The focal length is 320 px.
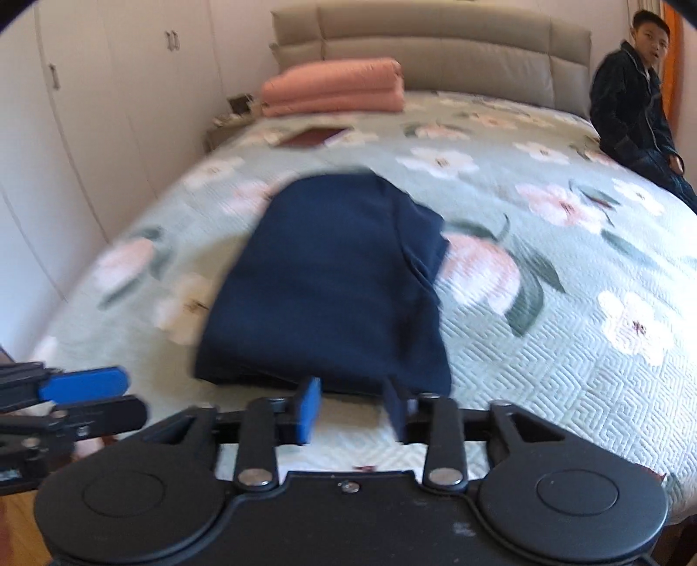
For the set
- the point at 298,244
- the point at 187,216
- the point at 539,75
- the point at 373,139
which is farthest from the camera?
the point at 539,75

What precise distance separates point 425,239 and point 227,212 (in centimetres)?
42.3

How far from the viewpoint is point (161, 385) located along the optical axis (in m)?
0.32

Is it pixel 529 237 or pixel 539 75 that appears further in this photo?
pixel 539 75

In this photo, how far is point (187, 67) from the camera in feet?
4.66

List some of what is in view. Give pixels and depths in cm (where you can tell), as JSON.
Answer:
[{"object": "boy", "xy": [632, 92]}, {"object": "dark red booklet", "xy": [311, 136], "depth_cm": 93.3}, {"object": "padded headboard", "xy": [435, 30], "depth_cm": 126.2}]

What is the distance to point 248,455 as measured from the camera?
6.3 centimetres

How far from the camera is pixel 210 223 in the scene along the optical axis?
0.58 metres

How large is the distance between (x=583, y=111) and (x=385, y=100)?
131.4 centimetres

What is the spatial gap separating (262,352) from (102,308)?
38.7 centimetres

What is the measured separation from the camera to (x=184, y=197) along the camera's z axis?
70.7 cm

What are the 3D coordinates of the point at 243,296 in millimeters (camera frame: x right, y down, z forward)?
(-103, -5, 305)

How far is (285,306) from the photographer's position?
296mm

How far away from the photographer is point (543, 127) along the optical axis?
104.9 centimetres

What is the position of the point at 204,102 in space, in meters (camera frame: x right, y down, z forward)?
(-0.942, -1.288, 1.665)

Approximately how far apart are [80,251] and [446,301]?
1438 millimetres

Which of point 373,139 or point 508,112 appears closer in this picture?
point 373,139

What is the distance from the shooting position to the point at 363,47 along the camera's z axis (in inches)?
54.55
